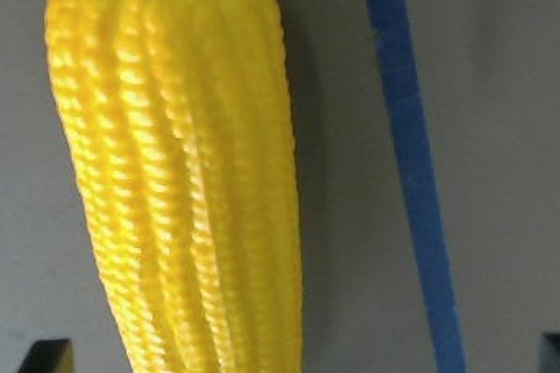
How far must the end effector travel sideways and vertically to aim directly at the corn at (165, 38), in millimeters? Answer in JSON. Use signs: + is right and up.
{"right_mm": -27, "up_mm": 67}
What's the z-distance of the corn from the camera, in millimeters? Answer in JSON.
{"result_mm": 148}
